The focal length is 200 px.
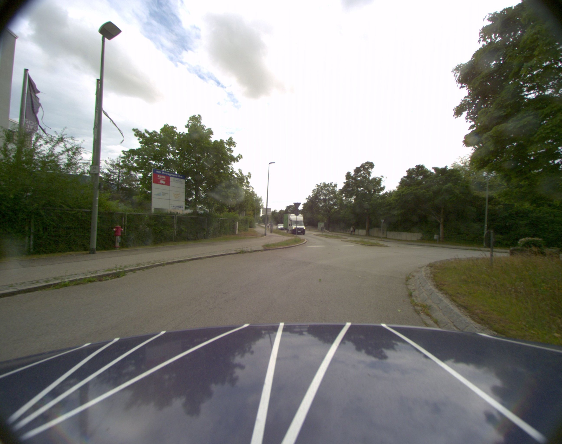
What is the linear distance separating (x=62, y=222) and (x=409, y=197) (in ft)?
90.2

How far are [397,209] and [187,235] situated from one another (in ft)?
92.8

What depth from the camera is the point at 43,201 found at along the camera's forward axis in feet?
22.3

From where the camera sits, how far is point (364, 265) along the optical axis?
27.4 feet

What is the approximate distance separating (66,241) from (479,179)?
32.6 meters

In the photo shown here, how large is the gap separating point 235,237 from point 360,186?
24.3 m

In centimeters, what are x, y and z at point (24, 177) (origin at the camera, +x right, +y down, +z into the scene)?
(-860, -155, 658)

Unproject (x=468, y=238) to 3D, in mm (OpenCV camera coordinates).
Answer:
(20812, 1568, 22010)

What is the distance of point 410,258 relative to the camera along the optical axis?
10.7 meters

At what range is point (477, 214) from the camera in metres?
22.7

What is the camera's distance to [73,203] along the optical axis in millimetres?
7932

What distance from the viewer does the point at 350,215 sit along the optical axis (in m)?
43.1

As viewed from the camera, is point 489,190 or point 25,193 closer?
point 25,193

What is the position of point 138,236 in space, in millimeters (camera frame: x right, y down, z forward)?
(-7405, 636, 10164)

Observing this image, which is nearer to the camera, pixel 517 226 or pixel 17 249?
pixel 17 249

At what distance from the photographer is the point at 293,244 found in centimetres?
1538

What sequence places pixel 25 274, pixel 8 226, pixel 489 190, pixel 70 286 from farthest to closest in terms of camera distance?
pixel 489 190 → pixel 8 226 → pixel 25 274 → pixel 70 286

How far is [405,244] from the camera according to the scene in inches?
874

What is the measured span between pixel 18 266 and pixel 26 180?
9.46ft

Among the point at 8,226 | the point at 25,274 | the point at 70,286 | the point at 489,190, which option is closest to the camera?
the point at 70,286

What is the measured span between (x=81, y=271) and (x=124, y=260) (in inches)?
60.2

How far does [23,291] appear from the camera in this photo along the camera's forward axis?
4.18 meters

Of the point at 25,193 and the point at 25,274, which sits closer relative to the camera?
the point at 25,274
